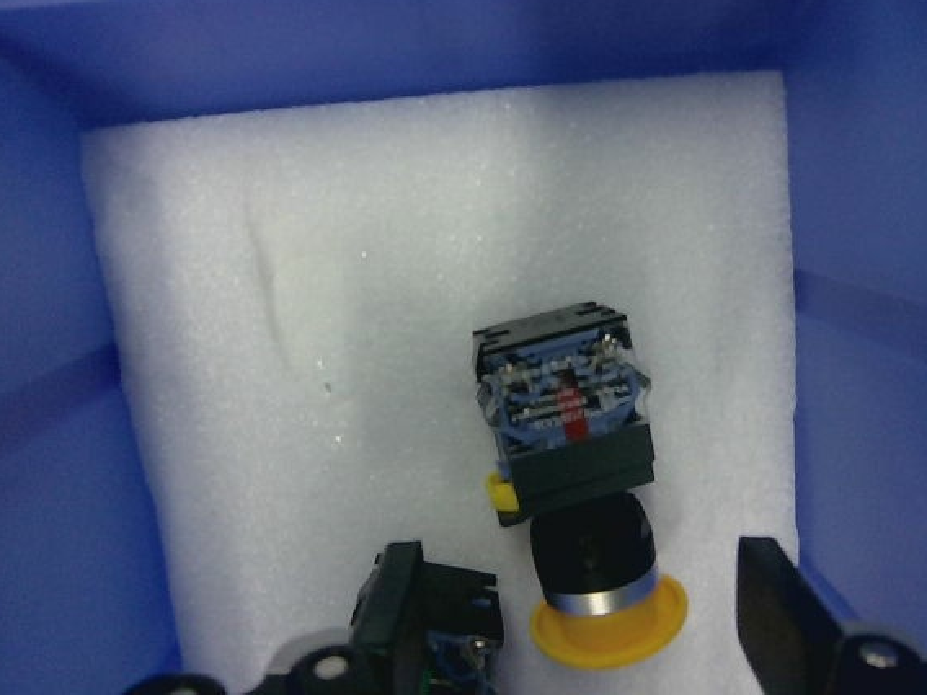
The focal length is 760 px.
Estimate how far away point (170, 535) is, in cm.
20.1
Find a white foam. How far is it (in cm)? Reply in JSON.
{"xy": [309, 258], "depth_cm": 19.2}
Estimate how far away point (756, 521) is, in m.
0.211
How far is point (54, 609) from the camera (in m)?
0.163
